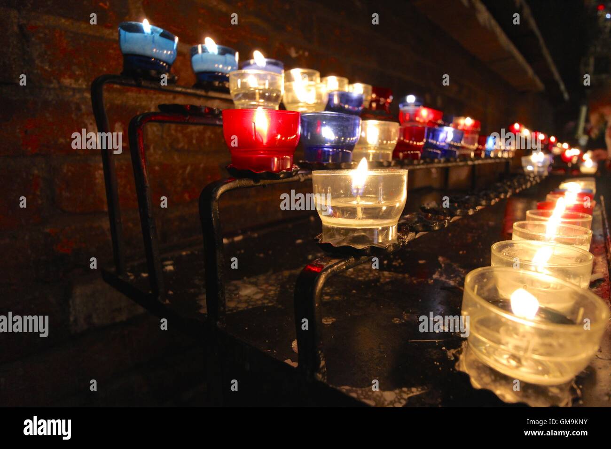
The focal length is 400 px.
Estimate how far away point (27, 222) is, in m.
0.419
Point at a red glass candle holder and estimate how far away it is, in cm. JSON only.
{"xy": [262, 138], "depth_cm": 30.0}
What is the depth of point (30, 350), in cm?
43.0
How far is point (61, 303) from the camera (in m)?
0.446
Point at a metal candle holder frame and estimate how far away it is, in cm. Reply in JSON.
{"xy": [216, 245], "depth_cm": 28.0}
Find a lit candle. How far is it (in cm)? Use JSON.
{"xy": [545, 259], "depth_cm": 29.7}
